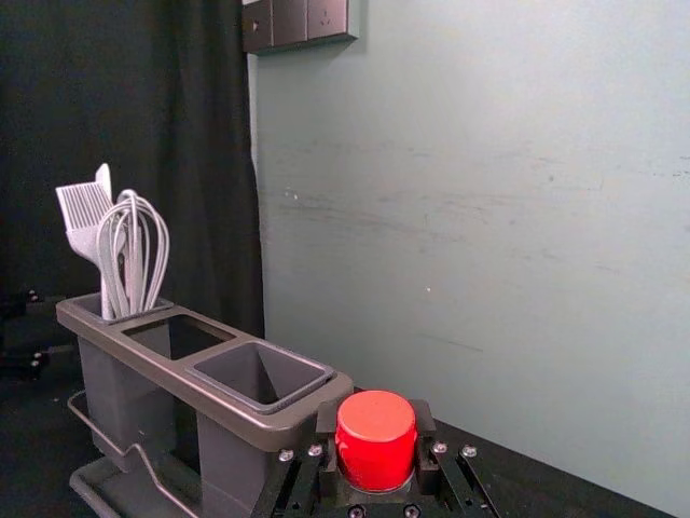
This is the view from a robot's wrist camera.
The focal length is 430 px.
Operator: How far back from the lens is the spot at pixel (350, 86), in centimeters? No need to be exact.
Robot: 77 cm
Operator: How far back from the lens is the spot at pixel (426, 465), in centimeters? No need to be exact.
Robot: 12 cm
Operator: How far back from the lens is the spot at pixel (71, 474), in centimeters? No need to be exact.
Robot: 36 cm
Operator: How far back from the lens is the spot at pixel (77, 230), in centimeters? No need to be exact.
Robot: 29 cm
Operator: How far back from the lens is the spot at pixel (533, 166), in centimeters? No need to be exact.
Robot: 62 cm
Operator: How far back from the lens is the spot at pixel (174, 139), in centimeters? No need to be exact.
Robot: 85 cm
